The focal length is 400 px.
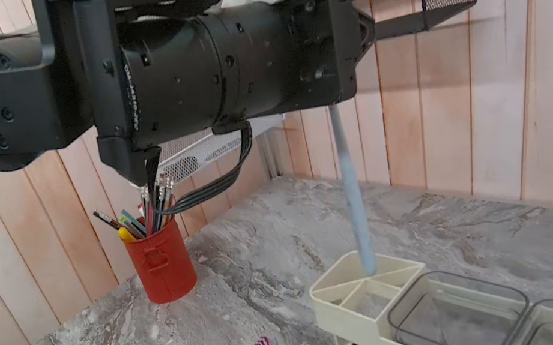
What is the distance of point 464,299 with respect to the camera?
35.3cm

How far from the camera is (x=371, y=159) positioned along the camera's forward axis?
846 millimetres

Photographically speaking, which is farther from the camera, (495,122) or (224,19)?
(495,122)

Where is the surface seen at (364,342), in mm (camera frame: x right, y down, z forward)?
(72, 136, 351)

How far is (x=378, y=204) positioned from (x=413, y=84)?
187 millimetres

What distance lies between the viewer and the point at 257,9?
9.02 inches

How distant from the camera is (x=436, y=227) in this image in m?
0.637

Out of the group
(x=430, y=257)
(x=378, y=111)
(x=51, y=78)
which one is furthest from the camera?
(x=378, y=111)

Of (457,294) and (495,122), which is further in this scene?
(495,122)

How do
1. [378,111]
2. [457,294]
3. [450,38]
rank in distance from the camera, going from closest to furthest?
[457,294] → [450,38] → [378,111]

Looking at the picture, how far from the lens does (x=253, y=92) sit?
220 mm

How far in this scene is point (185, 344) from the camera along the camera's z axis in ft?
1.733

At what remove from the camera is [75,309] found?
695 mm

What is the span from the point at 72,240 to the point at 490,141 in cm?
70.2

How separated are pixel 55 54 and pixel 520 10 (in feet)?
1.973

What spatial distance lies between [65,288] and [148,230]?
241 mm

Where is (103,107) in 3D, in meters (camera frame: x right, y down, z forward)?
(-0.082, -0.029, 0.183)

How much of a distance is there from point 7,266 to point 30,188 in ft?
0.441

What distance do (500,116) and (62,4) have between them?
63.3 cm

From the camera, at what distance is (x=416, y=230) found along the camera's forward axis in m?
0.645

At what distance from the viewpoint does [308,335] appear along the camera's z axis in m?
0.496

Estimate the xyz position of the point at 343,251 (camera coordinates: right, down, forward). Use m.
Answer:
(0.095, 0.115, 0.639)
